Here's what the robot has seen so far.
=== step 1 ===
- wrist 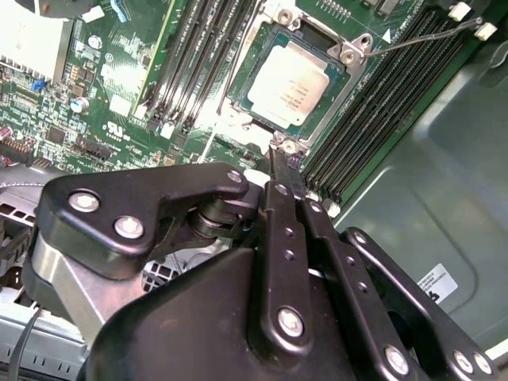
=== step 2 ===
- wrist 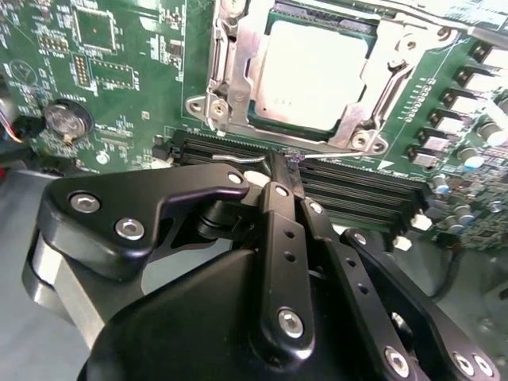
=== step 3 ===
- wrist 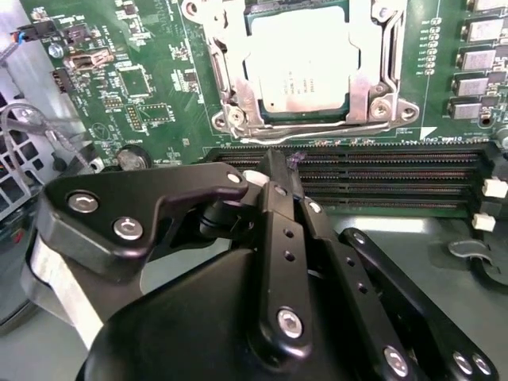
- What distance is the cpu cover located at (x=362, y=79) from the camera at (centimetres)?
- 13 cm
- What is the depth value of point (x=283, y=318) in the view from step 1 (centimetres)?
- 6 cm
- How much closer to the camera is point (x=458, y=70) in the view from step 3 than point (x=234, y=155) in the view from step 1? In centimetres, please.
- 11 cm
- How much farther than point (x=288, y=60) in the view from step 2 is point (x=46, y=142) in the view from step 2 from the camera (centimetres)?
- 5 cm
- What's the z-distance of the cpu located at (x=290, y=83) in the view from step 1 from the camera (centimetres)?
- 20 cm
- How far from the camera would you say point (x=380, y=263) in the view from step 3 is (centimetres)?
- 11 cm
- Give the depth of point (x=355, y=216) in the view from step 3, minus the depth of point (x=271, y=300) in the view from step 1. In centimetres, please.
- 12 cm
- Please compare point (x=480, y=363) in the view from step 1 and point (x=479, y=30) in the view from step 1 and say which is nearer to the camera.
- point (x=480, y=363) in the view from step 1
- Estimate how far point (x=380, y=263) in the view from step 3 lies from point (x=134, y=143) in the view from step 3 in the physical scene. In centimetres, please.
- 16 cm
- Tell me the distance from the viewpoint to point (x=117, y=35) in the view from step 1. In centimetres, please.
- 20 cm
